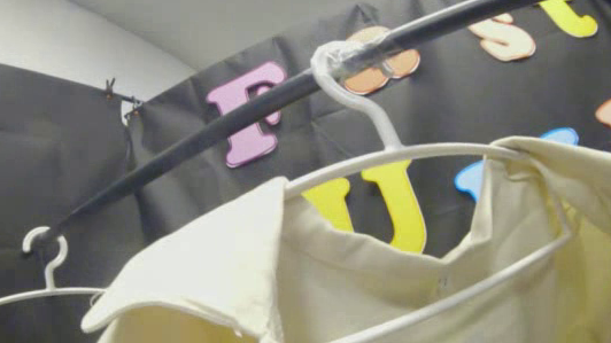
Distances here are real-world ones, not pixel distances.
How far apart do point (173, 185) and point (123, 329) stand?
1.10 m

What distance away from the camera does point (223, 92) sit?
4.209 ft

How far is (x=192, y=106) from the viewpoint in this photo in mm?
1318

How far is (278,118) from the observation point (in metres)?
1.16

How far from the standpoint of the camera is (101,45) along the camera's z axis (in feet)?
7.11

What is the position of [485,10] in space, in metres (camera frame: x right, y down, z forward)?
(0.143, -0.141, 0.232)

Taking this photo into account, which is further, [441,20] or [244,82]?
[244,82]

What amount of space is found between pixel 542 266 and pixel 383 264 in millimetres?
146

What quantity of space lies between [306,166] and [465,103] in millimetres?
491

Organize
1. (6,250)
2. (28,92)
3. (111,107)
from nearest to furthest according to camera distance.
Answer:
(6,250) → (28,92) → (111,107)

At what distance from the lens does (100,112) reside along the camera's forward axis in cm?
129.8

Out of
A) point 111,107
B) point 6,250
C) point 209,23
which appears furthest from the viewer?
point 209,23

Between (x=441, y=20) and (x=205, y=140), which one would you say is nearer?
(x=441, y=20)

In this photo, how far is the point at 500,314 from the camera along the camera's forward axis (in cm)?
23.2

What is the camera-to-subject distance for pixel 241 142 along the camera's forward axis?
1.17 metres

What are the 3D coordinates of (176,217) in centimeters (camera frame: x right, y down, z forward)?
(-41.4, 16.6, 112.0)

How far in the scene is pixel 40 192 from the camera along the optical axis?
0.86 metres

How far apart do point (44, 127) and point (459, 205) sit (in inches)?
50.06

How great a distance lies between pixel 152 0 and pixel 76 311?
256.6cm

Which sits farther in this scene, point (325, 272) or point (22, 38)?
point (22, 38)

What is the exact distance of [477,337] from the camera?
0.22m

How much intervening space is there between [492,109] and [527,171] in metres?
0.68

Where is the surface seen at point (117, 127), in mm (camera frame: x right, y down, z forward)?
(-751, -220, 1345)
